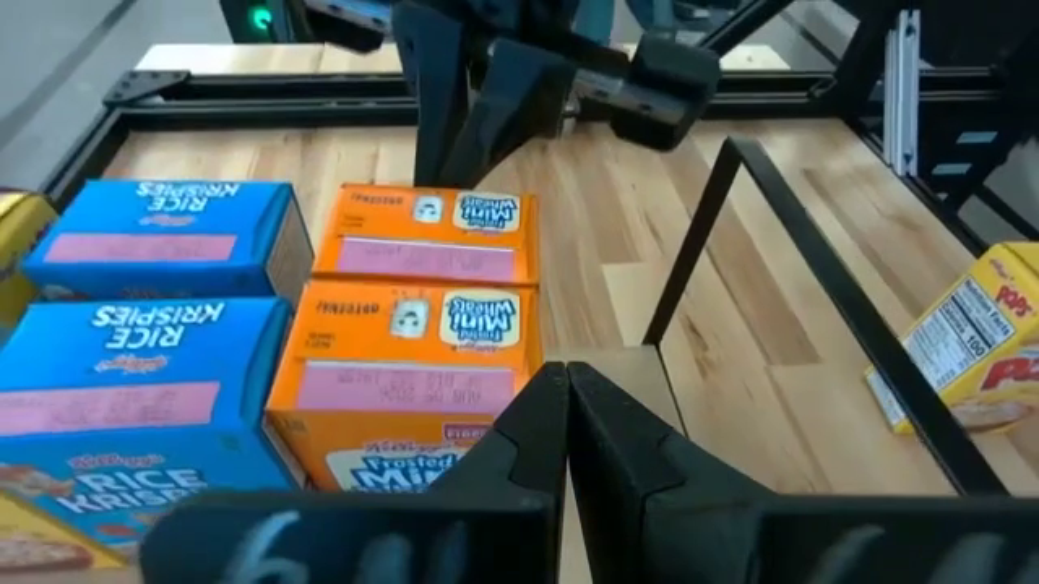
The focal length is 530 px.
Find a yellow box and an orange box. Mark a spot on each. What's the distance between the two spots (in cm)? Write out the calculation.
Yellow box: at (971, 341), depth ~ 26.8 cm
Orange box: at (427, 234), depth ~ 17.2 cm
Offset in the image plane ~ 26.6 cm
Depth offset = 26.8 - 17.2 = 9.6 cm
Straight-line distance = sqrt(offset in the image plane**2 + depth offset**2) = sqrt(26.6**2 + 9.6**2) = 28.3 cm
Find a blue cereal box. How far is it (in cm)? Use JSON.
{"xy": [135, 380], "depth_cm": 13.2}
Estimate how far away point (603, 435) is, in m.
0.074
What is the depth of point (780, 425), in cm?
32.1
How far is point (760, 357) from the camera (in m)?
0.354
